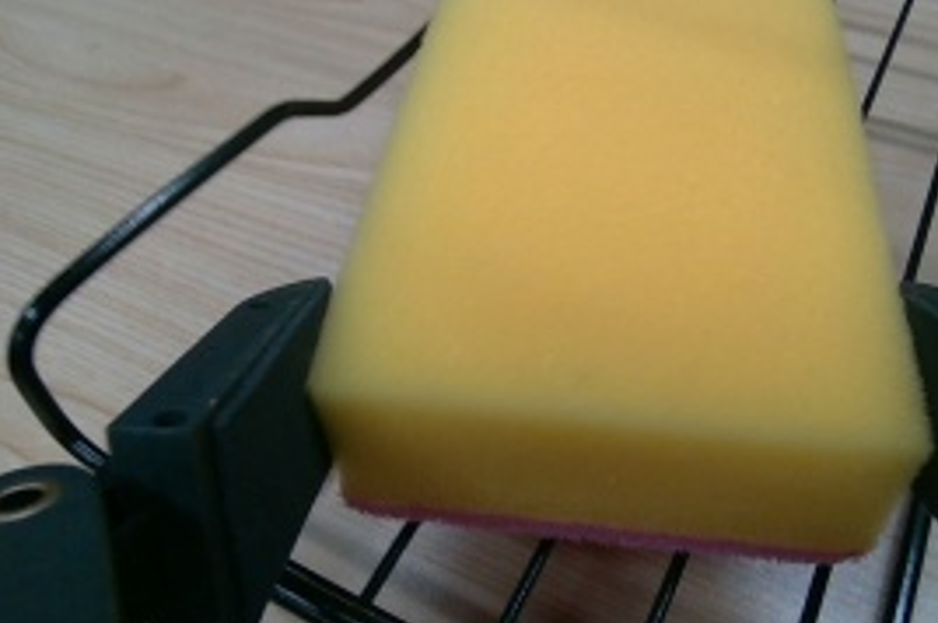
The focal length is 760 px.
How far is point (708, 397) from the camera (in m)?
0.074
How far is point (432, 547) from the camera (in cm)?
13.8
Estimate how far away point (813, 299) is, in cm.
8.0
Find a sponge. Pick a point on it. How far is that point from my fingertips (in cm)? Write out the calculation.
Where the fingertips would meet: pixel (605, 344), depth ~ 11.2 cm
Sponge: pixel (614, 365), depth ~ 7.6 cm
Ahead = object depth - fingertip depth = 7.6 - 11.2 = -3.6 cm
Right of the fingertips ~ -0.2 cm
Down from the fingertips ~ 0.0 cm
Distance = sqrt(ahead**2 + right**2 + down**2) = sqrt((-3.6)**2 + (-0.2)**2 + 0.0**2) = 3.6 cm
